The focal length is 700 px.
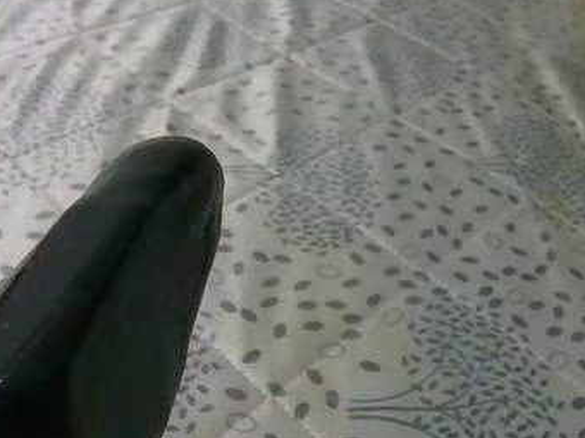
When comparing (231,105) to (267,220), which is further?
(231,105)

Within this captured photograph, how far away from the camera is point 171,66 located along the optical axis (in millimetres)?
472

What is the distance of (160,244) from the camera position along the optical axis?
8.2 centimetres

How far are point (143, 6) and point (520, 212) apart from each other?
1.051 ft

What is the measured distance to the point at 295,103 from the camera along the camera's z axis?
449 mm

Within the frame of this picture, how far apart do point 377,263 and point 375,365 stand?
2.35 inches

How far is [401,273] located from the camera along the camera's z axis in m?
0.344

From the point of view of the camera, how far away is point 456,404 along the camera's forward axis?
29.3 centimetres

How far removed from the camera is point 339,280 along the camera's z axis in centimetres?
34.0

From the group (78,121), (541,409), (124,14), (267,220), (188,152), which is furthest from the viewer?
(124,14)

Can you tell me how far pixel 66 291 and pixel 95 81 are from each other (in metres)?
0.408

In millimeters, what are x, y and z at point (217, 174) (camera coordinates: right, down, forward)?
(-10, -7, 103)

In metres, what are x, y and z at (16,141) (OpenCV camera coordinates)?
(-0.148, -0.043, 0.404)

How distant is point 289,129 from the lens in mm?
428

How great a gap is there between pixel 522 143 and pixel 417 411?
0.215 meters

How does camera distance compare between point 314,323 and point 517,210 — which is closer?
point 314,323

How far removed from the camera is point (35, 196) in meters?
0.373

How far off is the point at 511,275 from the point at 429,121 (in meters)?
0.136

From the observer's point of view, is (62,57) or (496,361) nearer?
(496,361)

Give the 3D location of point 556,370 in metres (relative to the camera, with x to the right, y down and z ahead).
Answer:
(0.118, 0.068, 0.307)

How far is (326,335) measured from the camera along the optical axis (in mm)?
316

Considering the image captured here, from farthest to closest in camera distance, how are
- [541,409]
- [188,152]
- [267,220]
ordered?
[267,220] → [541,409] → [188,152]

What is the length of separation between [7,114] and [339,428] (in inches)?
10.54
